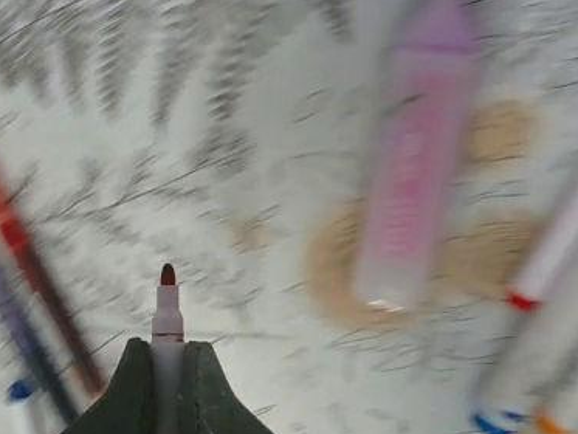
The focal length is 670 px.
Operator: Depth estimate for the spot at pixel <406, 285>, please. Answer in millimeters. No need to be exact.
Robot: ~215 mm.
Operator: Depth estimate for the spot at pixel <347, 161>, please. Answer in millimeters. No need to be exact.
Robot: ~222 mm.
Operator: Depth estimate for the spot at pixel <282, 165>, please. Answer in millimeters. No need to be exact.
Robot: ~225 mm.
